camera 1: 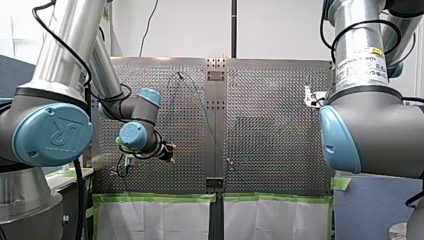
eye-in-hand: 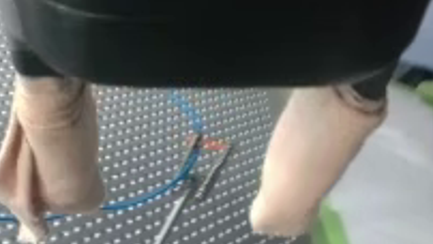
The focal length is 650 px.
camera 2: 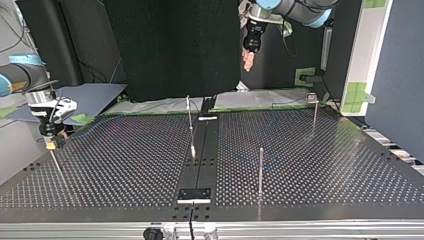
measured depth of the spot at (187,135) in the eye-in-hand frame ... 801 millimeters
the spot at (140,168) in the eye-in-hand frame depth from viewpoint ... 712 millimeters
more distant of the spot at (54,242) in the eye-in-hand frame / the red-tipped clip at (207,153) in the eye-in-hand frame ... the red-tipped clip at (207,153) in the eye-in-hand frame
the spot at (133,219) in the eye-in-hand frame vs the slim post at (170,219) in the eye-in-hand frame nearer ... the slim post at (170,219) in the eye-in-hand frame
